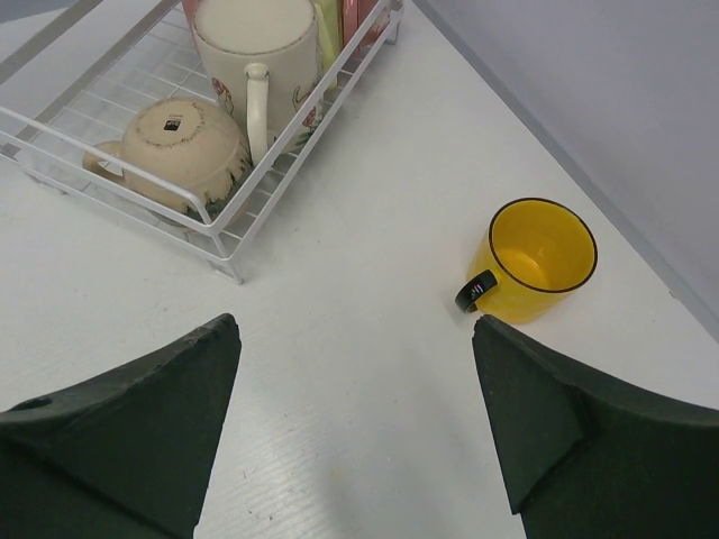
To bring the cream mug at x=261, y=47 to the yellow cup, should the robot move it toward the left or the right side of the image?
Right.
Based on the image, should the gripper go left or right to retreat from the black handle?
Left.
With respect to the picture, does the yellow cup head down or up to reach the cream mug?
Up.
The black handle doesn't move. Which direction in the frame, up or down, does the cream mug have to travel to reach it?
Down.
